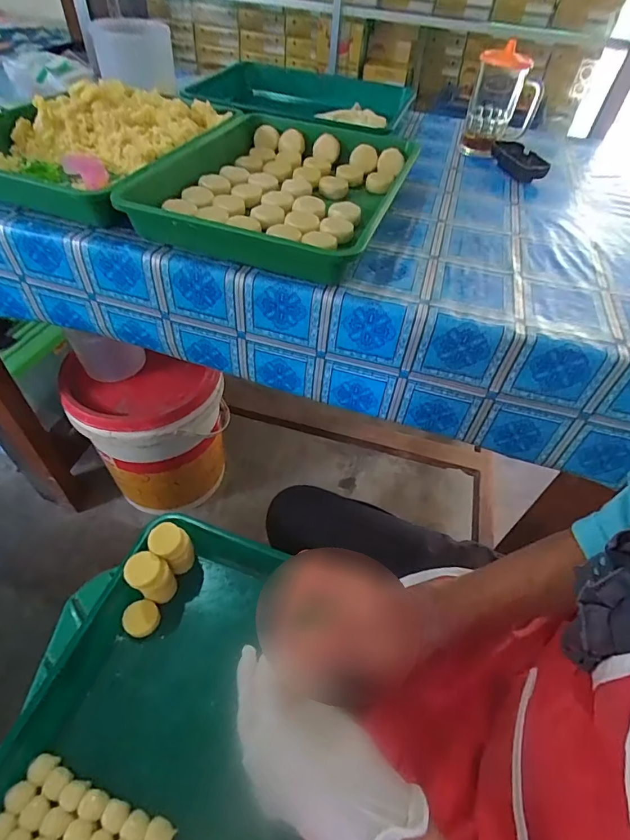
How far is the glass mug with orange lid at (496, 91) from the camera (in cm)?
69.8
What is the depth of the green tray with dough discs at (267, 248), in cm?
56.0
